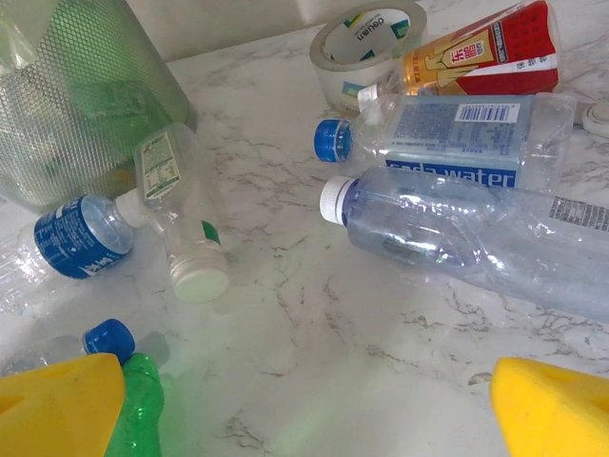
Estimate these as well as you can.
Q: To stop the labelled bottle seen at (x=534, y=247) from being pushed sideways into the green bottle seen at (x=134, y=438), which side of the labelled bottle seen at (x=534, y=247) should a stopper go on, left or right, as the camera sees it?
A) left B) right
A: A)
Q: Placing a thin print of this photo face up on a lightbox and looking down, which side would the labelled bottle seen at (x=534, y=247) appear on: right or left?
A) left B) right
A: B)
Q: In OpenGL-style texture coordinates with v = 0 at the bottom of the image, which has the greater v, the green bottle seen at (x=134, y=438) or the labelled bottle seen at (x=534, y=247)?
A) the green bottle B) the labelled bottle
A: B)
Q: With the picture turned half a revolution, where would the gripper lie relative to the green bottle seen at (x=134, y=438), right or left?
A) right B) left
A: B)
